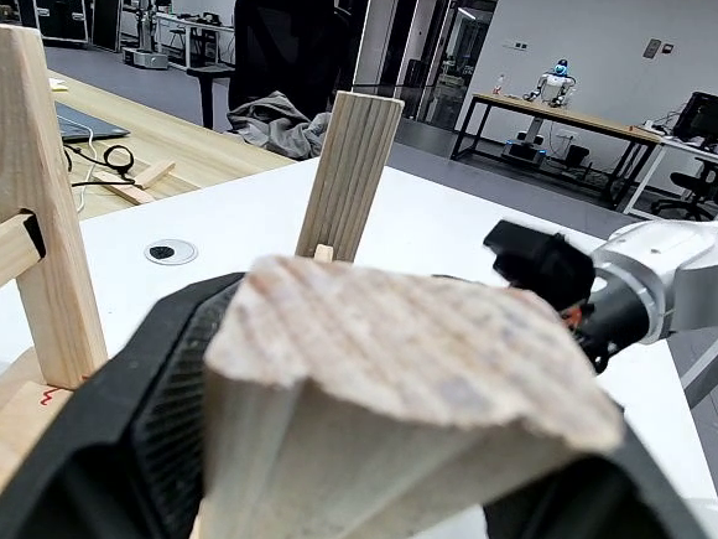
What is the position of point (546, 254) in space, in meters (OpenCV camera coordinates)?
(0.086, -0.007, 0.178)

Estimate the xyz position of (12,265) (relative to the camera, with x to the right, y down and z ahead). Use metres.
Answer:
(-0.155, -0.002, 0.161)

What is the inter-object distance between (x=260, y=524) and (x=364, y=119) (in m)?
0.14

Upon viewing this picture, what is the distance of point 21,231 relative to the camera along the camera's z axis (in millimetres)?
163

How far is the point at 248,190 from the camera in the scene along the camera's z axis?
0.65 meters

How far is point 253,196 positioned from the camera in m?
0.63

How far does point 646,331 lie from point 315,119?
1.56 meters

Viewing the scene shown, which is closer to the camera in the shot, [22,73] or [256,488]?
[256,488]

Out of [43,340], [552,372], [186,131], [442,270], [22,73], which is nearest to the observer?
[552,372]

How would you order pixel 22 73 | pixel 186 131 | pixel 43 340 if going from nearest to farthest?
pixel 22 73
pixel 43 340
pixel 186 131

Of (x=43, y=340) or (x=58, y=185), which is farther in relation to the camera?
(x=43, y=340)

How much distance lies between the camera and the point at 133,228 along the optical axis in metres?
0.46

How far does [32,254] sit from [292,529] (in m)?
0.18

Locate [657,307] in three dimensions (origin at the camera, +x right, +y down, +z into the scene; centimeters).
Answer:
(17.3, 2.2, 22.6)

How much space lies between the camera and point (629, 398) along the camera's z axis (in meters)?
0.41

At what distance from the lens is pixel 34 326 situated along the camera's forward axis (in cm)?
20.4

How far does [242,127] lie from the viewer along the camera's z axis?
5.448 ft

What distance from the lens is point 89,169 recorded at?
58.6cm

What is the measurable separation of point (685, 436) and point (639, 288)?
10.83 inches

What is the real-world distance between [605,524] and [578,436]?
14mm

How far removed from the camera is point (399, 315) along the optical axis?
5.8cm

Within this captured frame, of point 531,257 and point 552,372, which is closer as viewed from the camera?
point 552,372

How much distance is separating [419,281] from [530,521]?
4.1 centimetres
